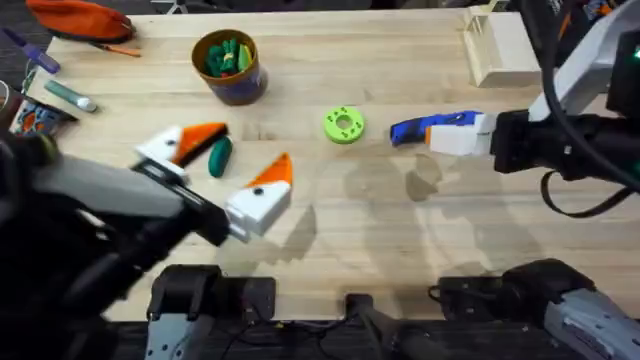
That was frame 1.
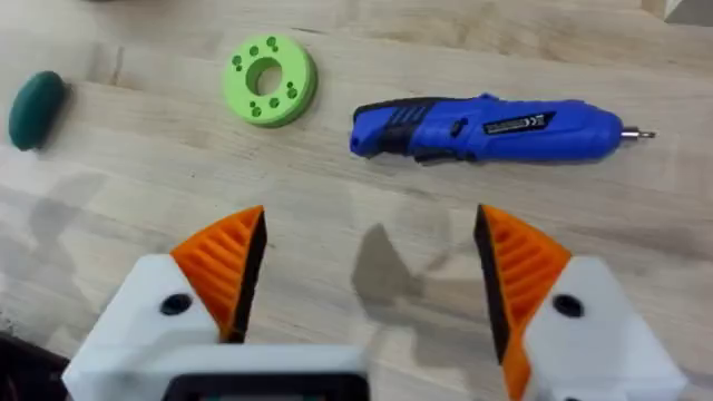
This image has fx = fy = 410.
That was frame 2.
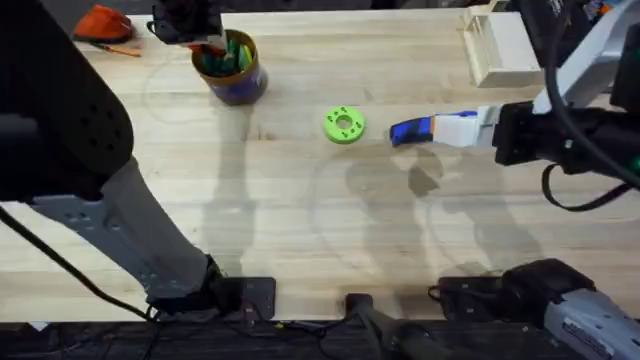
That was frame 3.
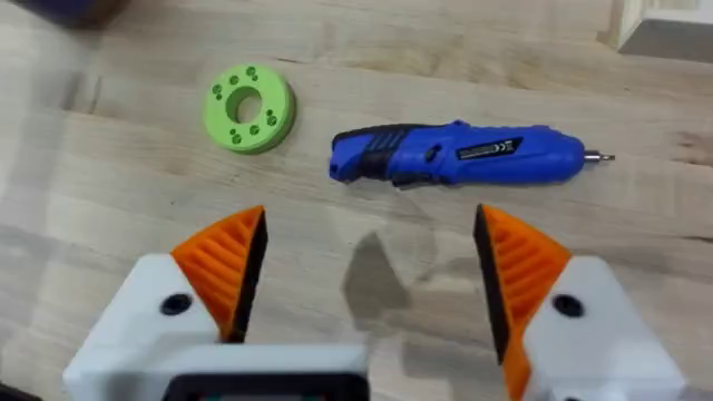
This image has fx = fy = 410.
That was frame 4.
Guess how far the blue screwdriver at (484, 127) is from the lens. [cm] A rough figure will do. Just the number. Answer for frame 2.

31

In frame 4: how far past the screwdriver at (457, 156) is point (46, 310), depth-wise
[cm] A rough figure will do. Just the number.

10

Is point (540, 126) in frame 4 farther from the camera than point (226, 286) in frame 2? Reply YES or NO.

YES

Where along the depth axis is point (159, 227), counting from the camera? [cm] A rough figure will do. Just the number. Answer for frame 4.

41

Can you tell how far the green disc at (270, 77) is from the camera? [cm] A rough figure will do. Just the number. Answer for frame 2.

40

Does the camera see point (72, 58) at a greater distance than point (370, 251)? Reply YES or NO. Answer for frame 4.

YES

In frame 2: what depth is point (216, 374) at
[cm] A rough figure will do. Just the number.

11

